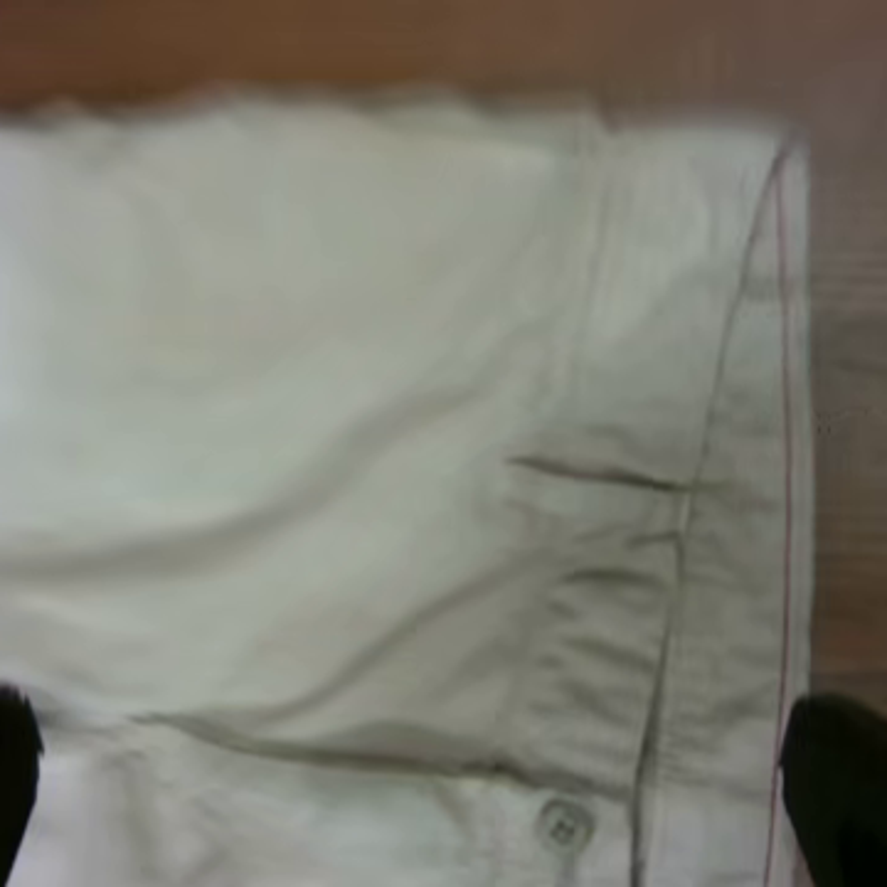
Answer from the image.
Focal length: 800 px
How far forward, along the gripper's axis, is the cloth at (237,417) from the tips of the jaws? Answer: ~22.3 cm
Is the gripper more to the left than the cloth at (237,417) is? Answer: no
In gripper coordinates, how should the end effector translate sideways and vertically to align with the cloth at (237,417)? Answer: 7.0 cm left; 5.4 cm down
